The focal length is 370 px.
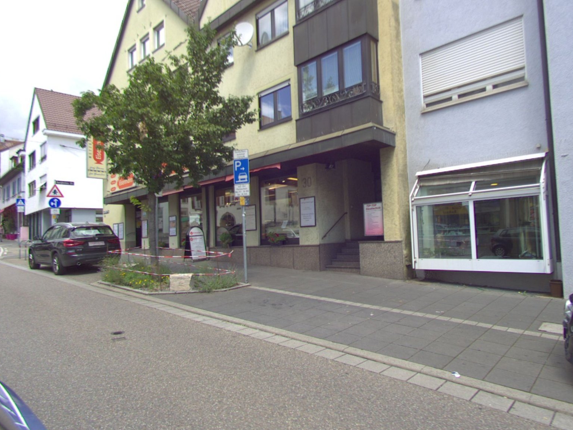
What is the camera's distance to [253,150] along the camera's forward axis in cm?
1303

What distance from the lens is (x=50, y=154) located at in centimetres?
3082

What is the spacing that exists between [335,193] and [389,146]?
2858 mm

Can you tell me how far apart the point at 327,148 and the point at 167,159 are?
390 cm

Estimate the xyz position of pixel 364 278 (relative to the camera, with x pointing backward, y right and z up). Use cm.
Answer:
(-959, 204, -161)

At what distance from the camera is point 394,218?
9.15 metres

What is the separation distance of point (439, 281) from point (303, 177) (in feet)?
16.0

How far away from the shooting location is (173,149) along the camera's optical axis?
9248 mm

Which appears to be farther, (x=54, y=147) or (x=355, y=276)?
(x=54, y=147)

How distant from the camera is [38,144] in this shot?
33.1 meters

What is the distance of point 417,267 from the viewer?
29.8 feet

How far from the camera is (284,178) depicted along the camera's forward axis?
12.2m

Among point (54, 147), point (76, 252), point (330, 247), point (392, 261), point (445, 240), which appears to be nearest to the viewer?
point (445, 240)

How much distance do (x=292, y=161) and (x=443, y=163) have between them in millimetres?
3909

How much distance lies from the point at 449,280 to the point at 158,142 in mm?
7412

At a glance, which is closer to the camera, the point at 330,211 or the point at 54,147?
the point at 330,211

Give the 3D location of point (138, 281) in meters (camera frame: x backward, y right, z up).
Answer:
(-9.31, -3.63, -1.58)

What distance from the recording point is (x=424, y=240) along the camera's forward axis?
9004 mm

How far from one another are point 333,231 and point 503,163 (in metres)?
5.15

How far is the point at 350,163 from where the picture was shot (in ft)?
39.6

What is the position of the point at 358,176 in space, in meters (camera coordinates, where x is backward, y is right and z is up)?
(-12.35, 2.42, 1.27)

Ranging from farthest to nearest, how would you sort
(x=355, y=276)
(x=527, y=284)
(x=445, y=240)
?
(x=355, y=276) > (x=445, y=240) > (x=527, y=284)

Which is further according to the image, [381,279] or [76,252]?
[76,252]
